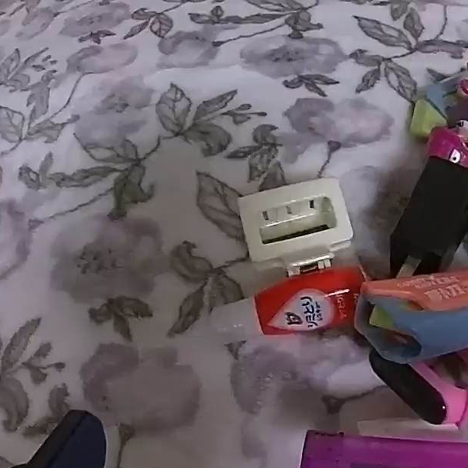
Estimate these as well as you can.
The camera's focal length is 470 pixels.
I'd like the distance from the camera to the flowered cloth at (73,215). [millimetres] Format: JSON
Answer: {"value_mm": 262}
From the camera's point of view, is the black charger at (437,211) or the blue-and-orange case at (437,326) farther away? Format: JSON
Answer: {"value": "black charger"}
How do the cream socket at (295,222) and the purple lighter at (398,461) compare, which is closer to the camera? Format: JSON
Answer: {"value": "purple lighter"}
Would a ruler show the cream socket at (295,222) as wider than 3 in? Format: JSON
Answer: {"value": false}
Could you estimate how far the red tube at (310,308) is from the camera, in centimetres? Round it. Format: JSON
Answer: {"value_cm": 21}
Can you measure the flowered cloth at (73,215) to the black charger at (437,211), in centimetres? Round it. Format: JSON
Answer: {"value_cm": 21}
